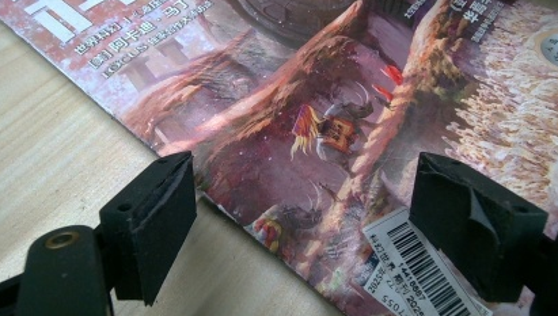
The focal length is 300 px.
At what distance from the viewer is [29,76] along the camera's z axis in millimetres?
122

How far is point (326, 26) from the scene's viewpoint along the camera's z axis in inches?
5.51

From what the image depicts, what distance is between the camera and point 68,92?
0.121 meters

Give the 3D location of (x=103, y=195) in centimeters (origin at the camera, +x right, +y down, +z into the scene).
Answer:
(-6.1, 1.3, 10.3)

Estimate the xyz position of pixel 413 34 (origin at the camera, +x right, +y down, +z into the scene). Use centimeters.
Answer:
(6.6, -6.0, 14.3)

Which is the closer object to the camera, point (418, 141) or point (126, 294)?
point (126, 294)

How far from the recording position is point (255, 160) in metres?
0.108

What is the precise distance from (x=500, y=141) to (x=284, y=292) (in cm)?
10.6

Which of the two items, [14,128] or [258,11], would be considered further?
[258,11]

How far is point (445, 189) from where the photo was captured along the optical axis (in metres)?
0.078

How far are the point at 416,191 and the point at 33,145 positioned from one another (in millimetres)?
136

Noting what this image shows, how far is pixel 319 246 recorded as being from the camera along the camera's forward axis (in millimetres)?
98

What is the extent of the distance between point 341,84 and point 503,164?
2.82 inches

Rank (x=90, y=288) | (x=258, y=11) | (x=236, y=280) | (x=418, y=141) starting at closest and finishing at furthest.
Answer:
(x=90, y=288)
(x=236, y=280)
(x=418, y=141)
(x=258, y=11)

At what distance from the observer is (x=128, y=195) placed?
0.064 m

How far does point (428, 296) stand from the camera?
0.308 feet

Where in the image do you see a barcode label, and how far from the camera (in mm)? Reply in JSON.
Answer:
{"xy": [417, 265], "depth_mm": 97}
